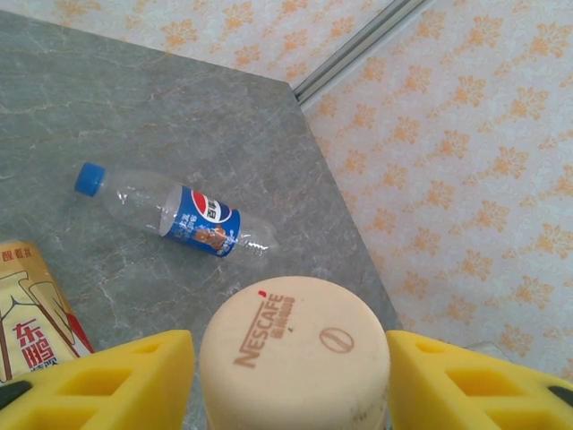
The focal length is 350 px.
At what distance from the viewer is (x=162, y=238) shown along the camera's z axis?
397mm

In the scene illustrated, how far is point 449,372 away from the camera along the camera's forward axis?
0.069m

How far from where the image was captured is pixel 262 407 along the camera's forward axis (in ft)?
0.199

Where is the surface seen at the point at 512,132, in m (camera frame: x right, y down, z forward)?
(0.378, -0.137, 0.573)

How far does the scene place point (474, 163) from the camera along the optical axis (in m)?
0.613

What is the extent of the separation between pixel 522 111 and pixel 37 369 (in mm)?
693

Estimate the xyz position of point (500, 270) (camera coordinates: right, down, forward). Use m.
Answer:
(0.380, 0.096, 0.607)

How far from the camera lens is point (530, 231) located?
573 millimetres

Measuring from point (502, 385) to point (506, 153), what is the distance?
0.628 metres

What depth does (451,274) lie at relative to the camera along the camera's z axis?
65.9cm

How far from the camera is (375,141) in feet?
2.378

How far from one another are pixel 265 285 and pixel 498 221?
635 millimetres

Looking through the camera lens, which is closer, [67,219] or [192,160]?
[67,219]

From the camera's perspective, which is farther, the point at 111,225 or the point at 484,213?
the point at 484,213

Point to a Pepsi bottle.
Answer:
(183, 219)

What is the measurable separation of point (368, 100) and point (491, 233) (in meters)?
0.346

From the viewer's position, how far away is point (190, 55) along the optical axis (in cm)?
56.5

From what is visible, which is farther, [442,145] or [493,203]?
[442,145]
